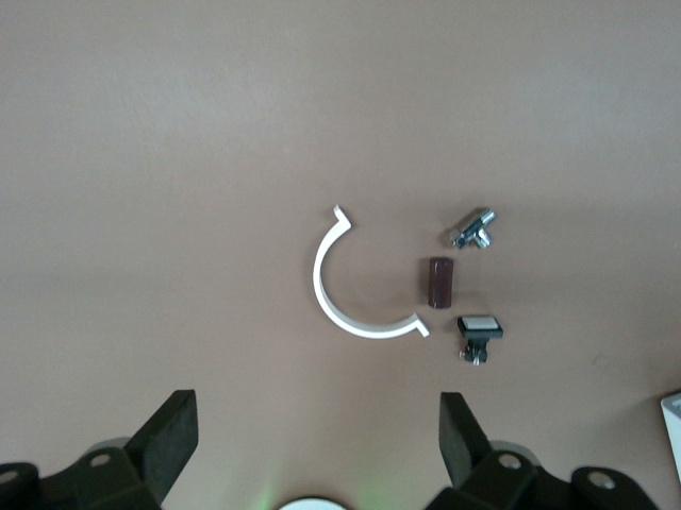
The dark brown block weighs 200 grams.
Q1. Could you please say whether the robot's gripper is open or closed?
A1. It's open.

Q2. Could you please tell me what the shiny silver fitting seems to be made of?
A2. It appears to be made of polished metal.

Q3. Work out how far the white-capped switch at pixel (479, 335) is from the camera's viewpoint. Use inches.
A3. 20.4 inches

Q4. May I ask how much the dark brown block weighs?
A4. 200 grams.

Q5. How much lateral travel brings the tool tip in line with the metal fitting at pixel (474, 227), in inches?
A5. Right 6.6 inches

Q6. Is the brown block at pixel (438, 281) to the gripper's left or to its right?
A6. Right

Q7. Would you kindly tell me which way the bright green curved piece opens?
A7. The curved piece is actually white; it opens to the upper right.

